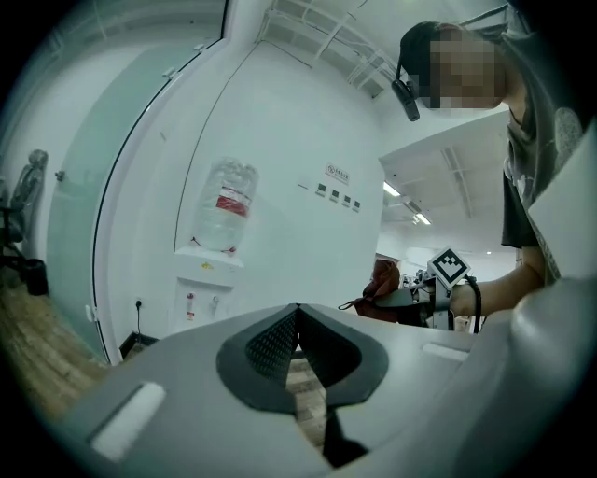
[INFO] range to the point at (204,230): 550mm
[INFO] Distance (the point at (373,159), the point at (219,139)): 1487mm
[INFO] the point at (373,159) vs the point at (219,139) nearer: the point at (219,139)
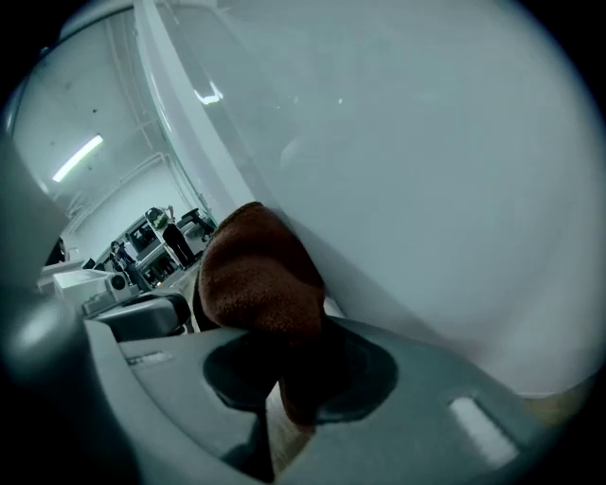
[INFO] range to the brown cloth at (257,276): 86mm
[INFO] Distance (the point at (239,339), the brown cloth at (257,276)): 38mm
